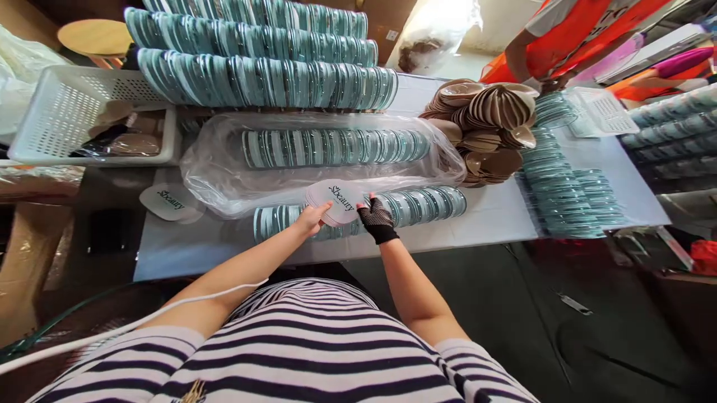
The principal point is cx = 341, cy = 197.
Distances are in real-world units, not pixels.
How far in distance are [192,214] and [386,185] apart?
0.62m

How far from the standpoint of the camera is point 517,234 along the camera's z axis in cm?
76.9

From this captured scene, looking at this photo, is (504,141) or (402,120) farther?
(504,141)

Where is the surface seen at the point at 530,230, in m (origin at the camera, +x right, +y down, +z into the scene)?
(0.851, 0.196, 0.794)

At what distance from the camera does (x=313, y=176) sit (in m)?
0.65

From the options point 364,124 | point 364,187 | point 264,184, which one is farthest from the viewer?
point 364,124

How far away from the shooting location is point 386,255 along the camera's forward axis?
37.0cm

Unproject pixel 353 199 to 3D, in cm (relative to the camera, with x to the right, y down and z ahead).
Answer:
(3.2, 0.6, 46.1)

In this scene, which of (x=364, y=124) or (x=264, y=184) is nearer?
(x=264, y=184)

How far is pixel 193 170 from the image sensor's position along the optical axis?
500mm

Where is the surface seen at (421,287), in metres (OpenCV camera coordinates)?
(0.150, 0.221, 0.330)

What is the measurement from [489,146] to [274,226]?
2.892 ft

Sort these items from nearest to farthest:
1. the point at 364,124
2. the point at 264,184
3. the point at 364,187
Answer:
the point at 364,187
the point at 264,184
the point at 364,124

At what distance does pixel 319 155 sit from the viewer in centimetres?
60.6

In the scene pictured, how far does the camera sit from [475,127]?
675 mm

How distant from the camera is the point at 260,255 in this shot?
32.4 cm

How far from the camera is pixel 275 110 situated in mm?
567

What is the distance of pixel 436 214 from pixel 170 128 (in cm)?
88.1

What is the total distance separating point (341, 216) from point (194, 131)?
604 millimetres

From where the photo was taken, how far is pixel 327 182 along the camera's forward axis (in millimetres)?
453

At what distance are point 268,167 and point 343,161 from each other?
0.27 m

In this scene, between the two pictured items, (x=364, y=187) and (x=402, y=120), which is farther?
(x=402, y=120)

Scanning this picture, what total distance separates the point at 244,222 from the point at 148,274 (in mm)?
264
